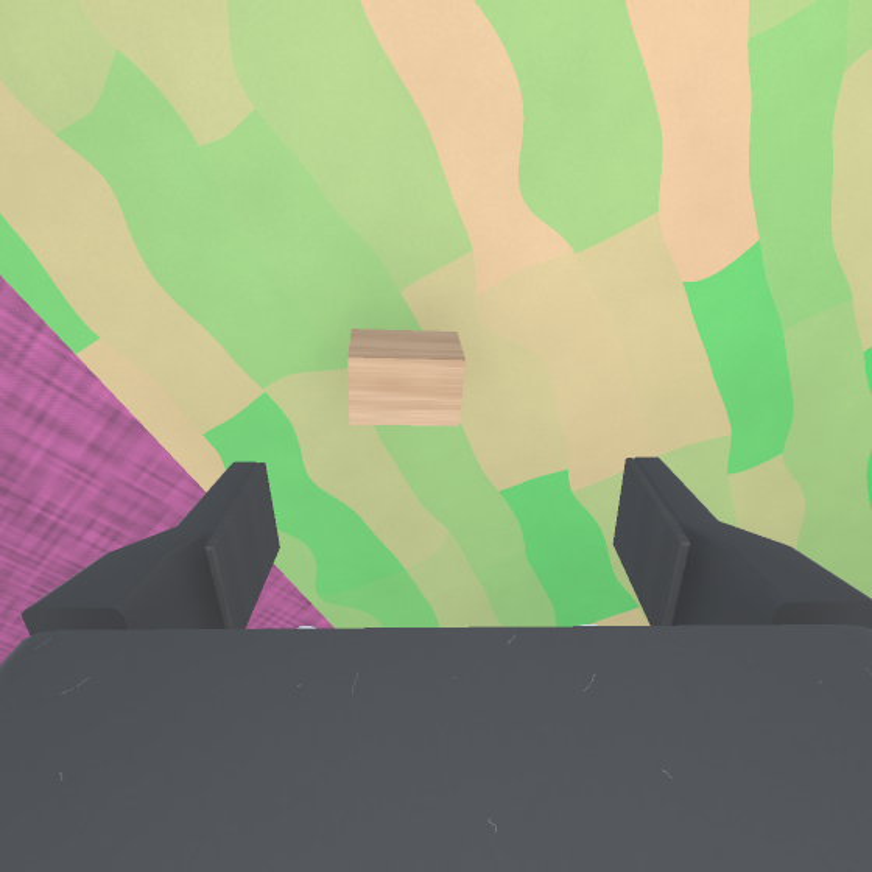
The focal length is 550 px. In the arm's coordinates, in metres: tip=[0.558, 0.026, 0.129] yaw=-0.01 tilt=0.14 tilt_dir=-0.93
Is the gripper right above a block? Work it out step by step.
Block: pixel (405, 377)
Spot straight below the gripper: (429, 401)
Error right in the image ≈ -0.007 m
Error up in the image ≈ 0.008 m
Image right, in the arm's axes = (cos(yaw), sin(yaw)) = (cos(-0.01), sin(-0.01)) = (1.000, -0.010)
Image up, in the arm's axes = (-sin(yaw), cos(yaw)) = (0.010, 1.000)
Move = error right × image right + error up × image up = -0.007 × (1.000, -0.010) + 0.008 × (0.010, 1.000) = (-0.007, 0.008) m
Goal = tip + move = (0.558, 0.026) + (-0.007, 0.008) = (0.551, 0.034) m
Length of the move = √((-0.007)² + 0.008²) = 0.011 m
Lined up (within 0.02 m)? 0.011 < 0.02, so yes
